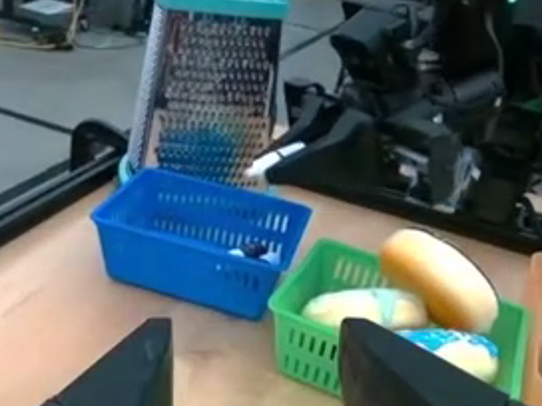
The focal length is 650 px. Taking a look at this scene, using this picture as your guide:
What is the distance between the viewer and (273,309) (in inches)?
15.96

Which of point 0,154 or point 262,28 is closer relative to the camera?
point 262,28

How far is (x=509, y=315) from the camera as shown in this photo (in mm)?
459

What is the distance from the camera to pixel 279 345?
42.1 cm

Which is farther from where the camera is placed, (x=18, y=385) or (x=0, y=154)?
(x=0, y=154)

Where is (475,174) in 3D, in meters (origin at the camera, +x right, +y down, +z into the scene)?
(0.203, -0.028, 0.679)

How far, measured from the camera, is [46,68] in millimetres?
3772

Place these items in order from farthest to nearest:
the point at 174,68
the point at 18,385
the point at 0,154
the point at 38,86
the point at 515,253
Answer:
the point at 38,86, the point at 0,154, the point at 515,253, the point at 174,68, the point at 18,385

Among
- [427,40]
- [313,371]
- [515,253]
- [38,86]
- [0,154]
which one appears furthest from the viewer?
[38,86]

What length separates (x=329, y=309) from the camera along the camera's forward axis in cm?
41.3

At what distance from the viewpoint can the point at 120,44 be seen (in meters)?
4.543

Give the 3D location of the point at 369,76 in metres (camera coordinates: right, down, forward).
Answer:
(0.070, -0.091, 0.483)

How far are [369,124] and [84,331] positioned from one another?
9.54 inches

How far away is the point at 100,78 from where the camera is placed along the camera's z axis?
12.352 feet

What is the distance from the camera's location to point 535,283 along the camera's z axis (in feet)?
1.680

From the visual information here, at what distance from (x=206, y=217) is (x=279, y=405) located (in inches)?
8.11

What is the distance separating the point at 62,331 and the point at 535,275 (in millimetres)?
354

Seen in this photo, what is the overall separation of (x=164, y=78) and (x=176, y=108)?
2.9 centimetres

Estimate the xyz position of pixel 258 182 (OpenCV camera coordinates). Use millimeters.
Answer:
(-14, -20, 624)

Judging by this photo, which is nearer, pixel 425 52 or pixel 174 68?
pixel 425 52

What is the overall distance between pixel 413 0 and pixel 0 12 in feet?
13.042

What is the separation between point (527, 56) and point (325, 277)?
0.756 feet

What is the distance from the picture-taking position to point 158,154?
59.2cm
